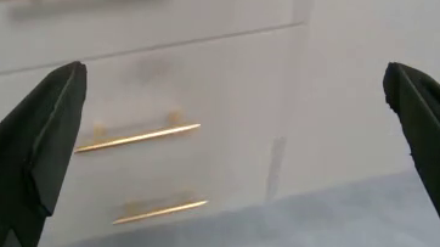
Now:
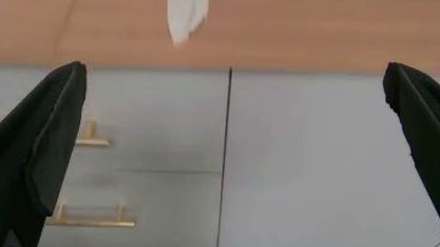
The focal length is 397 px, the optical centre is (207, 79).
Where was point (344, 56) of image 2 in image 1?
out of view
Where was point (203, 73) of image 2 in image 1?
out of view
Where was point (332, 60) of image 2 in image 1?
out of view
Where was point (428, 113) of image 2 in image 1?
on the gripper
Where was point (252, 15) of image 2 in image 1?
out of view
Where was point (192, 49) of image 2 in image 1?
out of view
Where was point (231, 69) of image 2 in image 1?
out of view
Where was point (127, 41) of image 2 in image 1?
out of view
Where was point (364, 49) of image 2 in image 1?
out of view
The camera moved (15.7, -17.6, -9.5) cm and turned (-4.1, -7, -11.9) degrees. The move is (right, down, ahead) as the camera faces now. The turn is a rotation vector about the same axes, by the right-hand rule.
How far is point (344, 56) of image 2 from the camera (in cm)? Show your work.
Same point in image 1: out of view, so can't triangulate
Estimated depth ~ 37.8 cm
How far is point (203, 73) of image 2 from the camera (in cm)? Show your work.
Same point in image 1: out of view, so can't triangulate
Estimated depth ~ 40.0 cm
